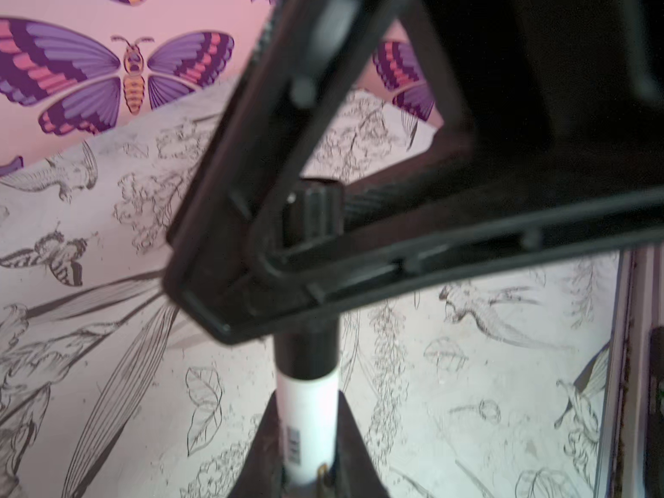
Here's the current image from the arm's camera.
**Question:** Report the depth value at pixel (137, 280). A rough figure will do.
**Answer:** 301 mm

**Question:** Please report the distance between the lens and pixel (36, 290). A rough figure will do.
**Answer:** 274 mm

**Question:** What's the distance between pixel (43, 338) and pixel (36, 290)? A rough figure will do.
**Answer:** 56 mm

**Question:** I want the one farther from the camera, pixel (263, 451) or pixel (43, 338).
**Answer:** pixel (43, 338)

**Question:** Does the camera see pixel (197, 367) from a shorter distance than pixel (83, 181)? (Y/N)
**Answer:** Y

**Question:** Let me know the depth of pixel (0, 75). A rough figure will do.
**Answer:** 297 mm

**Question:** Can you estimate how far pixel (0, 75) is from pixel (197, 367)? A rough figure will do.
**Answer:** 393 mm

